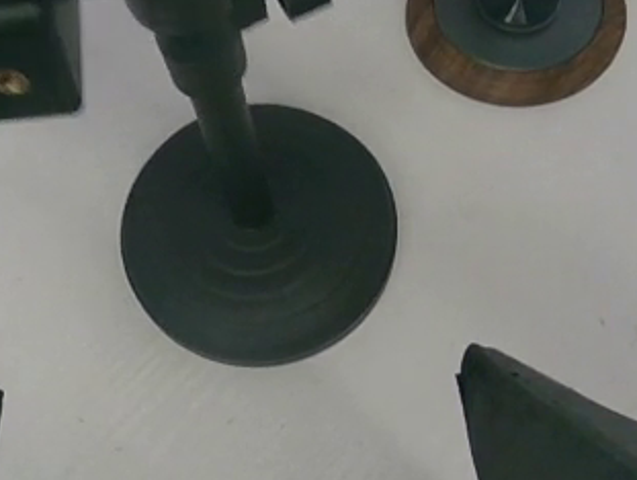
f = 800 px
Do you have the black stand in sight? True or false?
true

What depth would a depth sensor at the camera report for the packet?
not in view

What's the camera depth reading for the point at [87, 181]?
~0.344 m

